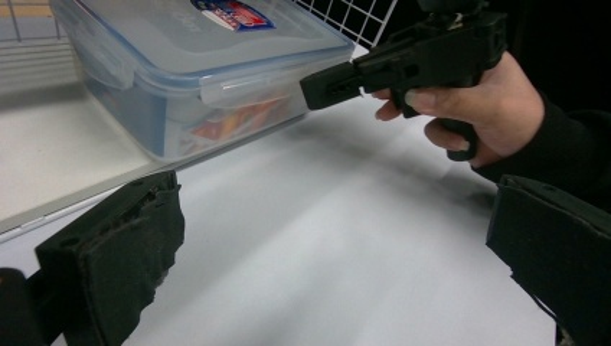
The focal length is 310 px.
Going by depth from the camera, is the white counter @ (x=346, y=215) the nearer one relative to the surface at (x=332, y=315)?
no
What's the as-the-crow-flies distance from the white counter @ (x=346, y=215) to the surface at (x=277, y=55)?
12.8 cm
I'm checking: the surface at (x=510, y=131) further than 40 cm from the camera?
no
